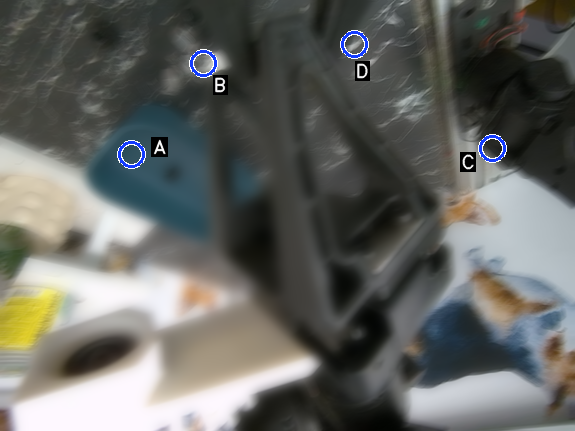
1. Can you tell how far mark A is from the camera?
Approx. 37.0 cm
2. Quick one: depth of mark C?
Approx. 29.7 cm
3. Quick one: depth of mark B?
Approx. 27.9 cm
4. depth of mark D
Approx. 29.8 cm
